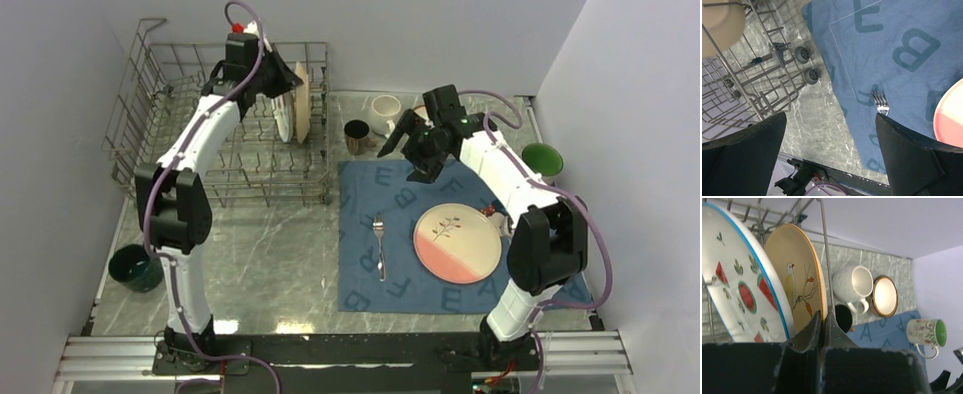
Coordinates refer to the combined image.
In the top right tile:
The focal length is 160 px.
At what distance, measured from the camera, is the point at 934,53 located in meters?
0.208

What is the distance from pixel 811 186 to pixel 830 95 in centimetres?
49.3

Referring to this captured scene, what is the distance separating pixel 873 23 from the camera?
0.233 m

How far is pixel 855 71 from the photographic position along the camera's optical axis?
0.955 ft

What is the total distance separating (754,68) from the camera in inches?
19.42

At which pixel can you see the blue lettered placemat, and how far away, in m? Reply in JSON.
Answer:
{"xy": [889, 53], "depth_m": 0.239}

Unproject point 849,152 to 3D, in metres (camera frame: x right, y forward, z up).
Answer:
(0.038, 0.438, -0.150)

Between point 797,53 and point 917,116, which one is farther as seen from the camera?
point 797,53

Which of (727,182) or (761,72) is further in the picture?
(761,72)

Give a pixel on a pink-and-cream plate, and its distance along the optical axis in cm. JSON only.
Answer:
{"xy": [952, 118], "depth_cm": 23.3}

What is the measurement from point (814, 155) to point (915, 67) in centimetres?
46.9

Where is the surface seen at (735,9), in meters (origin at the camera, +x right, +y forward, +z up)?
(-0.170, 0.270, 0.148)

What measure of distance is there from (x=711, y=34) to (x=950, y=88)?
361mm

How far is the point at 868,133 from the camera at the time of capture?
1.153ft

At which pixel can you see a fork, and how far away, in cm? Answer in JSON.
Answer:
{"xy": [880, 104], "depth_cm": 29.5}

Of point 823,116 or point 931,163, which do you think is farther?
point 823,116

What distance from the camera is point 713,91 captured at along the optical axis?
596 millimetres

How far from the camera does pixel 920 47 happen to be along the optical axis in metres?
0.213

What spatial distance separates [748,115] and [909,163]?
0.789 meters

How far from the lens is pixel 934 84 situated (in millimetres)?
227
